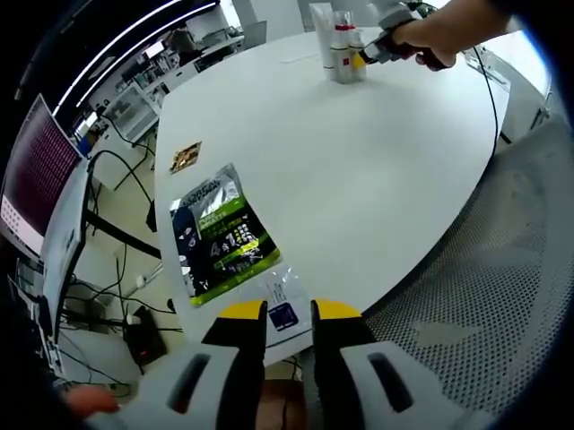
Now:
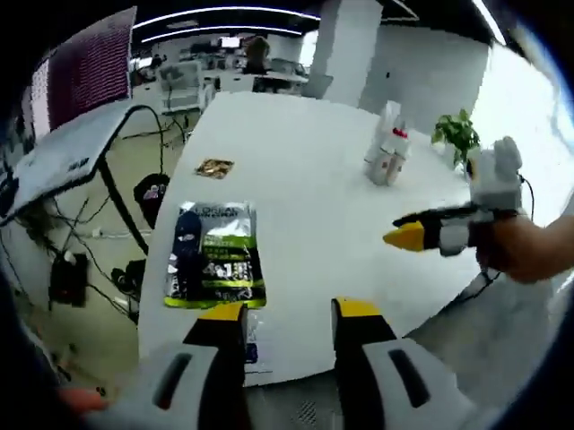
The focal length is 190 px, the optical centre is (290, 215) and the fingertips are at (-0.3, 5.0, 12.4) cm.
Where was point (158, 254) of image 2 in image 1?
[170, 264]
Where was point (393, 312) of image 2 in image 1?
[436, 188]
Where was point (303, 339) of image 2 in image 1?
[339, 270]
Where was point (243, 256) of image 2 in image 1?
[239, 218]
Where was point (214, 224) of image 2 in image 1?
[203, 205]
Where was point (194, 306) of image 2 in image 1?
[217, 293]
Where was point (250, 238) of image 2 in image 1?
[240, 198]
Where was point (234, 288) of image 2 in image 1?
[244, 255]
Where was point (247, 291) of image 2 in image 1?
[256, 252]
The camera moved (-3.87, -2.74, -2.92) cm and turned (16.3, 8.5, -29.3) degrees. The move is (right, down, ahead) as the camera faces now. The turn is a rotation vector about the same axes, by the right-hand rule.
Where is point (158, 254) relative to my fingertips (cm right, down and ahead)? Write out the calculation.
Match in image 1: (170, 264)
Lens distortion: significant, but it mostly cancels in the depth
With the camera's turn undone = (170, 264) rotated by (-16.3, -8.5, 29.3) degrees = (90, 245)
Shift in x = 90 − 158 = -68 px
Pixels from centre = 90 − 290 = -200 px
Depth = (focal length × move right − pixels from centre × move ahead) ÷ shift = (190 × (-3.87) − (-200) × (-2.92)) ÷ (-68) = (-735.3 − 584) ÷ (-68) = -1319.3 ÷ (-68) = 19.4 cm
Right of the camera ≈ -16.7 cm
Down from the camera ≈ 5.0 cm
From the fingertips = (right, down, depth) − fingertips = (-16.7, 5.0, 19.4) − (-0.3, 5.0, 12.4) = (-16.4, 0.0, 7.0) cm
Between the fingers? no
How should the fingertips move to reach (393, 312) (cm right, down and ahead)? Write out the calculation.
Match in image 1: (436, 188)
Lens distortion: too large to triangulate
Depth ≈ 21.4 cm
Right of the camera ≈ 14.6 cm
Down from the camera ≈ 13.8 cm
From the fingertips = (right, down, depth) − fingertips = (14.6, 13.8, 21.4) − (-0.3, 5.0, 12.4) = (14.9, 8.8, 9.0) cm
Between the fingers? no
